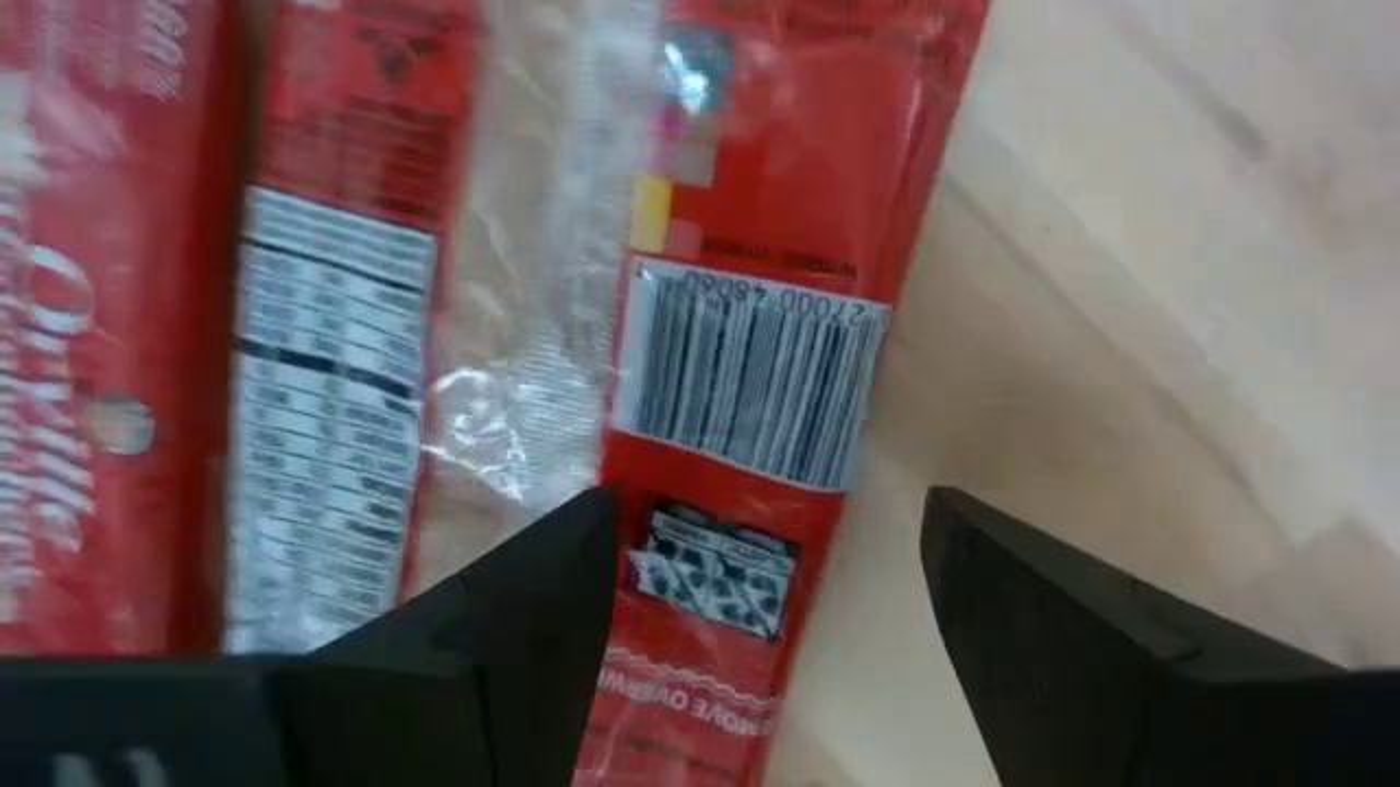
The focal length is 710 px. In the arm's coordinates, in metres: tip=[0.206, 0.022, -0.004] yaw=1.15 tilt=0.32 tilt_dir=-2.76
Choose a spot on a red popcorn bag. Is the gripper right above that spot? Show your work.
Red popcorn bag: at (814, 86)
Where the gripper would land: (769, 516)
Offset right in the picture ≈ 0.006 m
Offset up in the picture ≈ 0.061 m
Picture right, in the arm's axes = (cos(yaw), sin(yaw)) = (cos(1.15), sin(1.15)) = (0.408, 0.913)
Picture up, in the arm's axes = (-sin(yaw), cos(yaw)) = (-0.913, 0.408)
Move = offset right × picture right + offset up × picture up = 0.006 × (0.408, 0.913) + 0.061 × (-0.913, 0.408) = (-0.053, 0.030) m
New position = tip + move = (0.206, 0.022) + (-0.053, 0.030) = (0.153, 0.052) m
Distance to move = √((-0.053)² + 0.030²) = 0.061 m
Lined up (within 0.02 m)? 0.061 ≥ 0.02, so no
